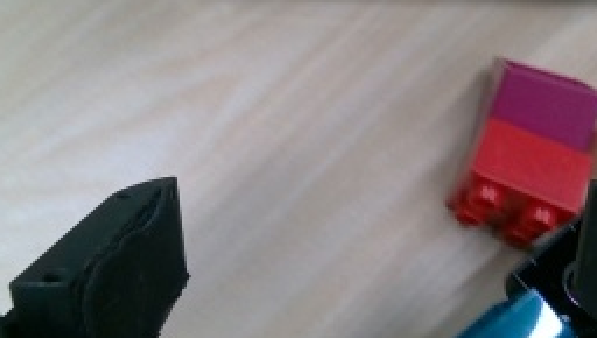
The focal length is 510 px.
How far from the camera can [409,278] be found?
159 mm

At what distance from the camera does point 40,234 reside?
0.170 meters

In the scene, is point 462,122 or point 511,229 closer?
point 511,229

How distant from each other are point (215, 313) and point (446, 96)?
110 millimetres

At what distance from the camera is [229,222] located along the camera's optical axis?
0.169 meters

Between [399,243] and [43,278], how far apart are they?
118mm

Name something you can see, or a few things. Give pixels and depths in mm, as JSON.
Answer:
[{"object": "black brick", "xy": [551, 262], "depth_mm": 139}, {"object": "magenta brick", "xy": [546, 99], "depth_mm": 149}]

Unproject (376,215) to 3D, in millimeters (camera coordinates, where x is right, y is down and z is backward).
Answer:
(26, 16, -167)

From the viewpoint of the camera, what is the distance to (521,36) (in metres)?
0.192

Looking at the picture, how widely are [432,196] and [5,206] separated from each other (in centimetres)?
14.2

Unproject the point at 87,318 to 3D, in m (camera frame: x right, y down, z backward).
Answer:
(-0.027, 0.019, -0.066)

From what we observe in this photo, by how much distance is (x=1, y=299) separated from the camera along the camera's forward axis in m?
0.162

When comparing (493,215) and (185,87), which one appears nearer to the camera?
(493,215)

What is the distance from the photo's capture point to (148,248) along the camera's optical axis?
0.082 meters

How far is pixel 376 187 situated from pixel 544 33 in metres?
0.094

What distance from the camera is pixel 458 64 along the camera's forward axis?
18.8 centimetres

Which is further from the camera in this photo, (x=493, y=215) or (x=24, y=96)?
(x=24, y=96)

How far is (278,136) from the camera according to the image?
0.589ft
